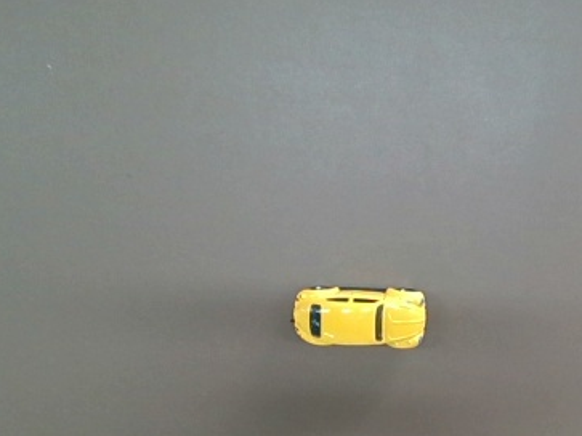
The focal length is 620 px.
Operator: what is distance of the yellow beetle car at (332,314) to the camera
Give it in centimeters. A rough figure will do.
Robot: 46cm.
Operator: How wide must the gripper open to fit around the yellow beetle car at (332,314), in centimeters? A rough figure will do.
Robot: 4cm.
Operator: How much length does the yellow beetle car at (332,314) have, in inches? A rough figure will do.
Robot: 4in.
